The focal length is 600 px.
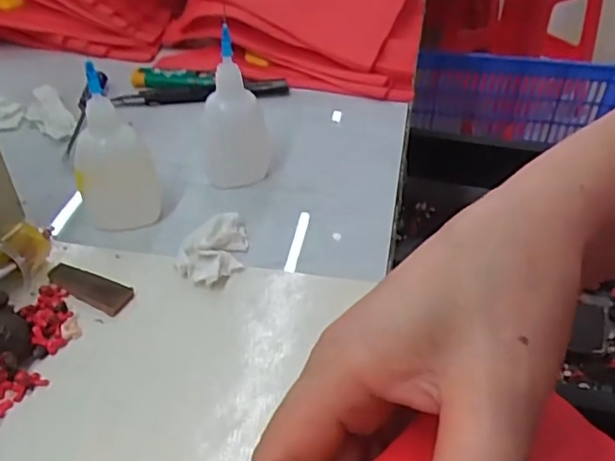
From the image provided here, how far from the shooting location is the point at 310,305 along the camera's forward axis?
0.318 m

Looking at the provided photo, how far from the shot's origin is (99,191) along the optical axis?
0.353 m

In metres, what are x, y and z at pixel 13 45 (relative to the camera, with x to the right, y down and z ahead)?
(-0.275, -0.173, 0.560)

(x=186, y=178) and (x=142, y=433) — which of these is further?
(x=186, y=178)

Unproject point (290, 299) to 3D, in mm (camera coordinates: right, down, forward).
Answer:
(-9, 37, 321)

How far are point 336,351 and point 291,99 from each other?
34.7 cm

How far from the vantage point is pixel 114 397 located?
0.275 metres

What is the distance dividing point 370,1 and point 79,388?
0.453 metres

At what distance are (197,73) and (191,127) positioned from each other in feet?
0.246

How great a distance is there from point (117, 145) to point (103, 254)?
65 millimetres

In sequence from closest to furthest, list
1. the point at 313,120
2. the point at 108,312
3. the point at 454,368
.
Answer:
the point at 454,368, the point at 108,312, the point at 313,120

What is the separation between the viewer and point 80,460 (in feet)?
0.826

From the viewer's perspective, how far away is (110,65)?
51.7 cm

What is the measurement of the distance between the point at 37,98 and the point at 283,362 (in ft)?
1.049

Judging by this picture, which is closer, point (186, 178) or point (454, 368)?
point (454, 368)

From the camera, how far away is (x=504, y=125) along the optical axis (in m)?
1.555

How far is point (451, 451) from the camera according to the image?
0.499 feet

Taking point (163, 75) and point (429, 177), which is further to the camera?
point (429, 177)

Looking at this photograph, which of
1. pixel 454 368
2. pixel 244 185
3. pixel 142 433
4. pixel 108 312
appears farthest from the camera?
pixel 244 185

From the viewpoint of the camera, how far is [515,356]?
0.159m

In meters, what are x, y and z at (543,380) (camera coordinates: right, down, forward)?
(0.063, 0.040, 0.158)

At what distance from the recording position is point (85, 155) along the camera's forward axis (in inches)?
13.29

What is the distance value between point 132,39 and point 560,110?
1.205 m
